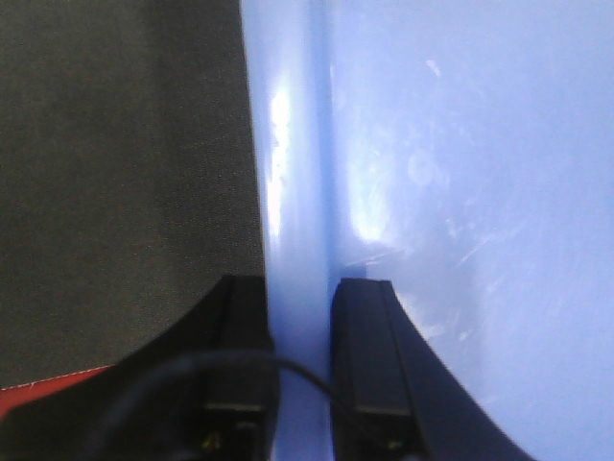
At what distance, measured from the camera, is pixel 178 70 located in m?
0.303

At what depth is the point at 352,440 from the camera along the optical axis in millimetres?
76

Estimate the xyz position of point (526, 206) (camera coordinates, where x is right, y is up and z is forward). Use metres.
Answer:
(0.071, 0.001, 0.147)

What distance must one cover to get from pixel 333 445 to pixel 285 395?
0.69 inches

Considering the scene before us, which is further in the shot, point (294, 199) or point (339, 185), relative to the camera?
point (339, 185)

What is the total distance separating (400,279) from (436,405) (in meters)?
0.081

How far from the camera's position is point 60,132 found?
0.319 meters

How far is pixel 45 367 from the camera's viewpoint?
310mm

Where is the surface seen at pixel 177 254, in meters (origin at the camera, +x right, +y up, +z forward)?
(-0.075, -0.029, 0.298)

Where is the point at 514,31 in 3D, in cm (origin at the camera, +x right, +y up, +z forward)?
(6.5, 5.3, 14.1)

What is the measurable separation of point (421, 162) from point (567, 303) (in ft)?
0.212

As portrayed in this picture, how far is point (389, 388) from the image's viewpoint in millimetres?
75

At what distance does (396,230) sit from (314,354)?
56 millimetres

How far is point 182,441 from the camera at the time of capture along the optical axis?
2.66 inches

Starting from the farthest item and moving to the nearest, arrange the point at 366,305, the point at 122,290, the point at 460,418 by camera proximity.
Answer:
the point at 122,290 > the point at 366,305 > the point at 460,418

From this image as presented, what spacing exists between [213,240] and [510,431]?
7.56 inches

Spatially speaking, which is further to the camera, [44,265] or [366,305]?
[44,265]

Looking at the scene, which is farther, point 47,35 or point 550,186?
point 47,35

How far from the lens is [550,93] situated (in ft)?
0.468

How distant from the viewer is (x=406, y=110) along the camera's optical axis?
14.3cm

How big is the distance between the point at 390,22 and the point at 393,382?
10.6 cm

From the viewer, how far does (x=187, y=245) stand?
0.978 feet

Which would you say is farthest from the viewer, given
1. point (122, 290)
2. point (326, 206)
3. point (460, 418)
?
point (122, 290)
